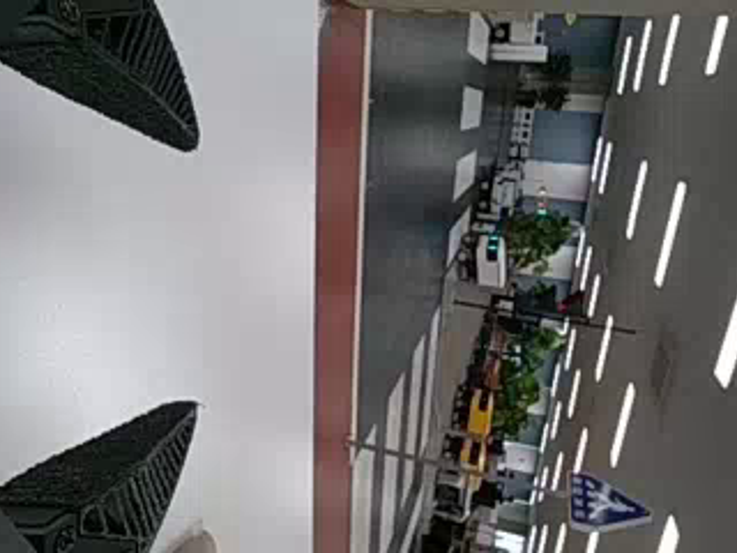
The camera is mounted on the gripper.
<question>which of the surface at [542, 160] and the surface at [618, 512] does the camera see from farther away</question>
<answer>The surface at [542, 160]</answer>
<question>Find the difference in distance from the camera, the surface at [570, 157] versus the surface at [330, 54].</question>
<answer>~11.67 m</answer>
<question>I wonder if the surface at [708, 58] is further away from the camera than the surface at [632, 63]. (yes/no)</question>
<answer>No</answer>
<question>Camera distance of the surface at [420, 316]?</question>
<answer>~5.68 m</answer>
